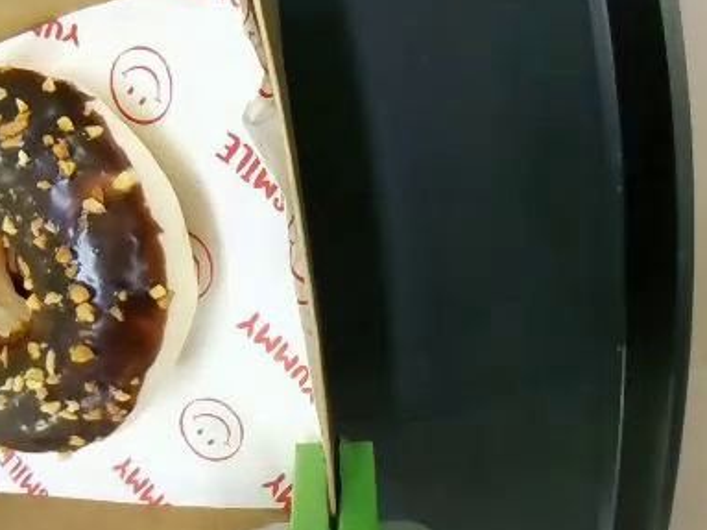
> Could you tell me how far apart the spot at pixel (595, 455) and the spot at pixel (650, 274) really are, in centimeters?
Approximately 5.4 cm
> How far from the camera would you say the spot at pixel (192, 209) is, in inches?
Approximately 5.6 in
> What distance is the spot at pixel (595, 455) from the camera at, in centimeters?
Approximately 17.2 cm
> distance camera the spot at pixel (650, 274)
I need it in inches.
Approximately 6.0 in
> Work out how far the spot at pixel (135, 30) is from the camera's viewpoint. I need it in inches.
Approximately 5.3 in
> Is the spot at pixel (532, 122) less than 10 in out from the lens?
Yep
